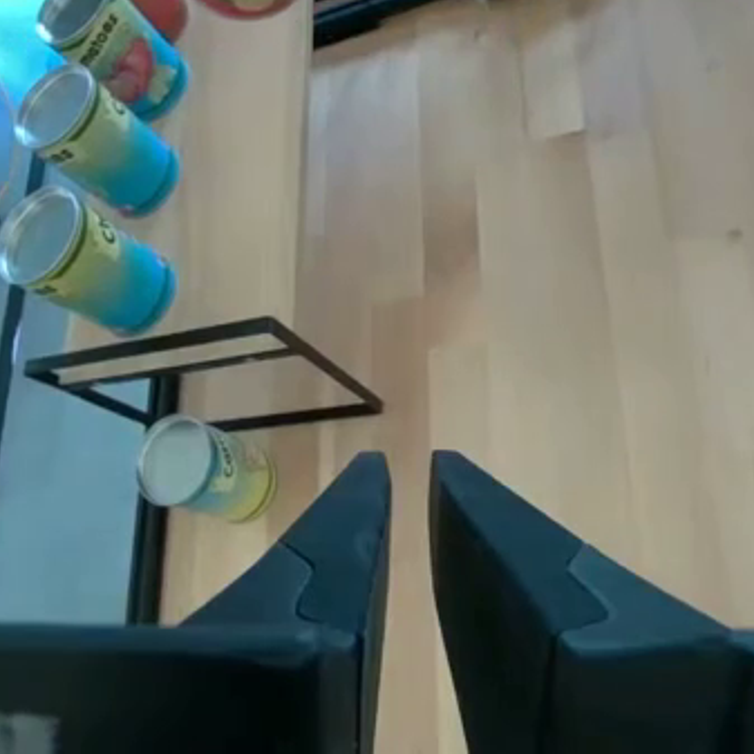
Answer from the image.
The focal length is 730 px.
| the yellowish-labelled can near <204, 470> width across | 6 centimetres |
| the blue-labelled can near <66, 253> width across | 6 centimetres |
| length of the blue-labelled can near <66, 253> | 12 centimetres |
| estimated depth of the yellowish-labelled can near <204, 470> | 52 centimetres |
